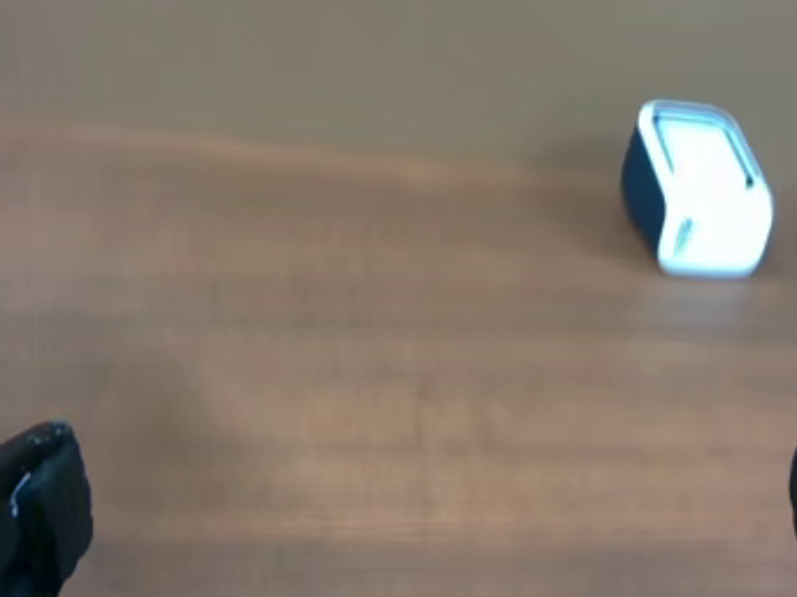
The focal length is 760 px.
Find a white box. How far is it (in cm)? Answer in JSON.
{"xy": [702, 191], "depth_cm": 55.4}
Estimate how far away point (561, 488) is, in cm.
37.5
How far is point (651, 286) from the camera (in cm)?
54.5
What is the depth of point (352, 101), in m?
0.639
